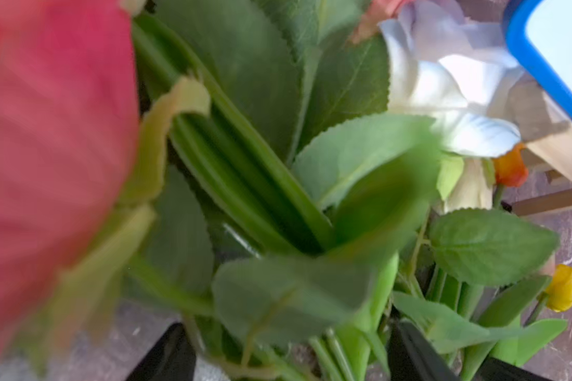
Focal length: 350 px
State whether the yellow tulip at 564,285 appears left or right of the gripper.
Right
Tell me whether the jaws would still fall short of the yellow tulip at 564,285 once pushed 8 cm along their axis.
Yes
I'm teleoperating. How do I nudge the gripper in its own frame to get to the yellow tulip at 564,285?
Right by 25.1 cm, down by 16.6 cm, forward by 16.8 cm
